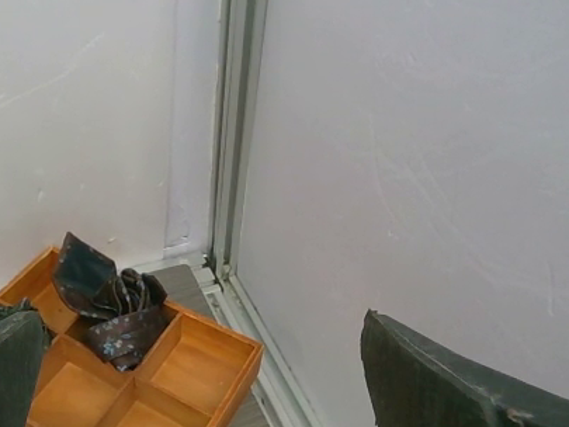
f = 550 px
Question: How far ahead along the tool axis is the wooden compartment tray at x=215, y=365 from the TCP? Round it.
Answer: Around 19 centimetres to go.

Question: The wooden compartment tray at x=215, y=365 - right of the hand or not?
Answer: Yes.

